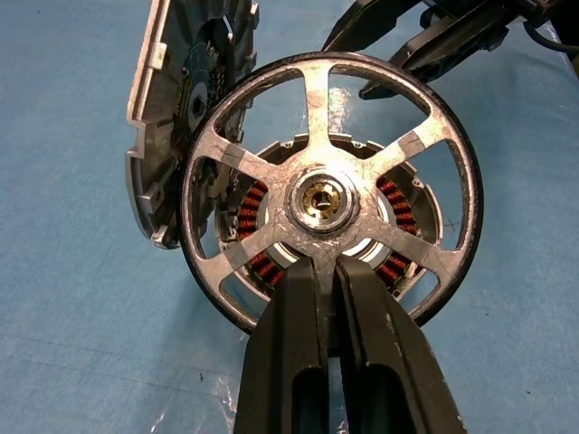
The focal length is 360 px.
Query: what is distance of point (435,367) to the camera
[1] 61mm
[2] 36mm
[3] 103mm
[4] 22mm
Result: [1]
Query: what is distance of point (83,314) to the camera
[1] 302mm
[2] 39mm
[3] 77mm
[4] 153mm
Result: [4]
Query: what is distance of point (291,193) to the camera
[1] 63mm
[2] 225mm
[3] 96mm
[4] 147mm
Result: [3]
Query: what is distance of point (529,151) to the camera
[1] 1984mm
[2] 455mm
[3] 950mm
[4] 218mm
Result: [4]
Query: what is distance of point (106,324) to the camera
[1] 46mm
[2] 84mm
[3] 151mm
Result: [3]
